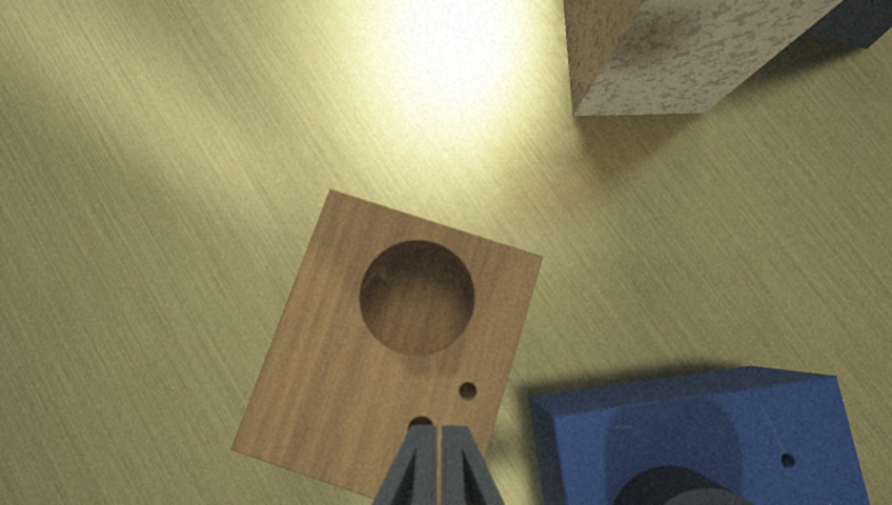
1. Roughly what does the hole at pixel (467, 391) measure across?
0.5 cm
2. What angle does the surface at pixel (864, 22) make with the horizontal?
75°
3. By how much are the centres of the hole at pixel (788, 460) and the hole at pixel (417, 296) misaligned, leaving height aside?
11.6 cm
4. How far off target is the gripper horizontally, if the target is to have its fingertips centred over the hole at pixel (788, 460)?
10.0 cm
